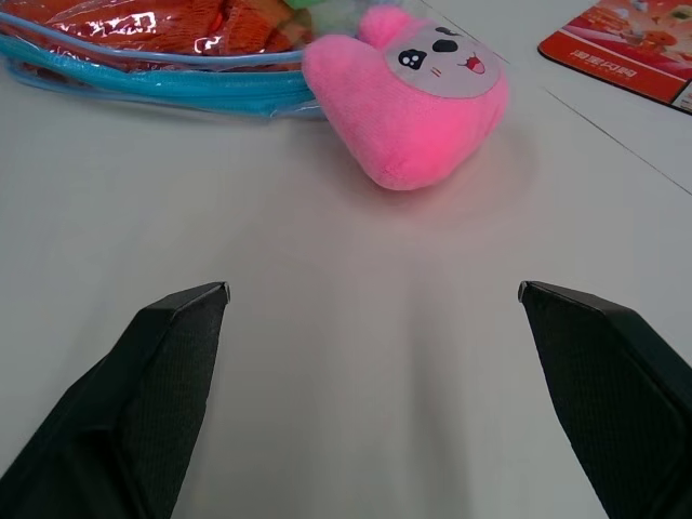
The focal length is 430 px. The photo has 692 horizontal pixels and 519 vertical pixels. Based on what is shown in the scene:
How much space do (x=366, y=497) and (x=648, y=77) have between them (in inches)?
14.32

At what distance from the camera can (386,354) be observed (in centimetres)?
16.8

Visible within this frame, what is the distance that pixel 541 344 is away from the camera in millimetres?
94

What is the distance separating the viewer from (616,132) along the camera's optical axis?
276 millimetres

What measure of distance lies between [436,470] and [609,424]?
0.086 meters

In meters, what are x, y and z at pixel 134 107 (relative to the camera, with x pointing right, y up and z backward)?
(-0.131, 0.097, -0.270)

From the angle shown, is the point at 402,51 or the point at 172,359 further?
the point at 402,51

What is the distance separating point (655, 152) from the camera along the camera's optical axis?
0.863 feet

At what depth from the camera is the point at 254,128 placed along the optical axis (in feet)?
0.841

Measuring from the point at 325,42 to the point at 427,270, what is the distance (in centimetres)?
11.9

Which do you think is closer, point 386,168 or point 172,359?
point 172,359

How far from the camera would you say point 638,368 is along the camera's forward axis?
64mm

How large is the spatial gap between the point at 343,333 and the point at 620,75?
0.313 meters

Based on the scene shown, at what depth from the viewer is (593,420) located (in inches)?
2.90

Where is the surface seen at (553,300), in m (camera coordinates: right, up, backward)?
(0.045, -0.009, -0.089)

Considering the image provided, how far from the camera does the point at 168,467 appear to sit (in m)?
0.067

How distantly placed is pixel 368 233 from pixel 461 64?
0.089 meters

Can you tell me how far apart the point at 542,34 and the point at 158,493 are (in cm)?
43.4

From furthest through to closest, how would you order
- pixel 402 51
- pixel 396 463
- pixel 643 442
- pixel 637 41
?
pixel 637 41
pixel 402 51
pixel 396 463
pixel 643 442

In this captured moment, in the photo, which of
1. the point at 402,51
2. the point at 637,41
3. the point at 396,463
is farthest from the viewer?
the point at 637,41

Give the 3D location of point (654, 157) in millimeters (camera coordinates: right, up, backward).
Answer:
(194, 63, -261)

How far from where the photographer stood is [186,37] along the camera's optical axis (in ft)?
0.786

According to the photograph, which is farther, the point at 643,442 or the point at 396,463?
the point at 396,463
